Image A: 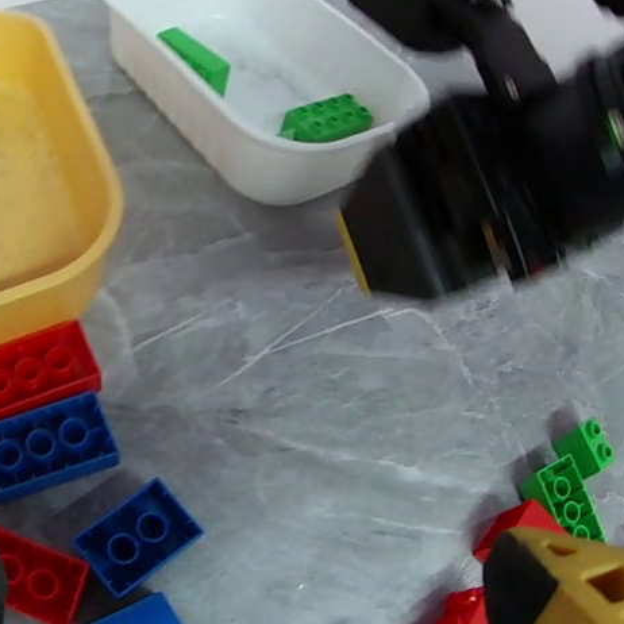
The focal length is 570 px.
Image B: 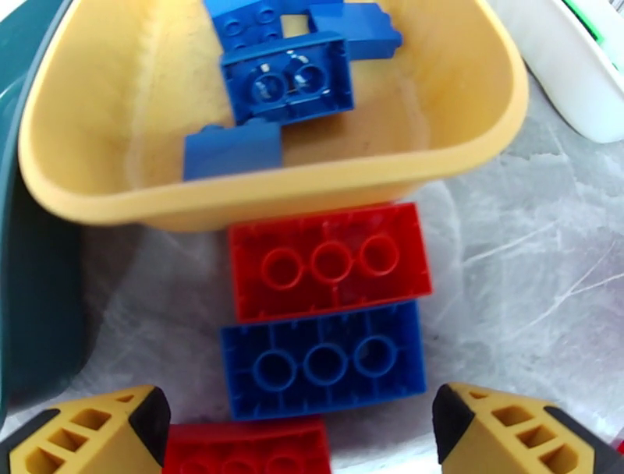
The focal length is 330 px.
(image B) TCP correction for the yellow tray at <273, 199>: left: 0.8 cm and up: 6.2 cm
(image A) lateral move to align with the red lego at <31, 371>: left: 10.3 cm
